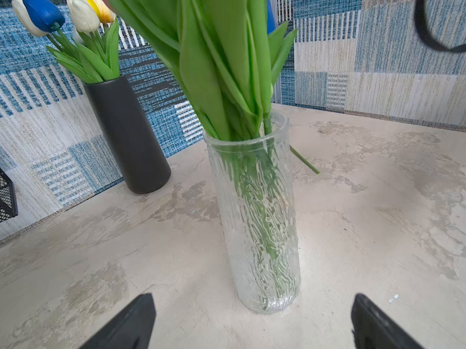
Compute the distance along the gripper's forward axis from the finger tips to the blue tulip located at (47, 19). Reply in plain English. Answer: The gripper's remaining advance to be level with the blue tulip located at (47, 19) is 29.0 cm.
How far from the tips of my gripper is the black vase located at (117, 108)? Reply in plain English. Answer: Distance from the claw tips to the black vase located at (117, 108) is estimated at 40.9 cm.
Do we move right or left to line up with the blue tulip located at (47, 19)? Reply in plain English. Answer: To line up with the blue tulip located at (47, 19), the gripper must shift left.
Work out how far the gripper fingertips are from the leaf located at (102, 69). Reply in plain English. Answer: The Euclidean distance from the gripper fingertips to the leaf located at (102, 69) is 41.3 cm.
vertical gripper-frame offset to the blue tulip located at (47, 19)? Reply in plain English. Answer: In tool coordinates, the vertical delta from the gripper's pointing axis to the blue tulip located at (47, 19) is 14.5 cm up.
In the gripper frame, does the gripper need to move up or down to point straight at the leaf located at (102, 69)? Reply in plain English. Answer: In the gripper's own frame, pointing straight at the leaf located at (102, 69) requires the gripper to move up.
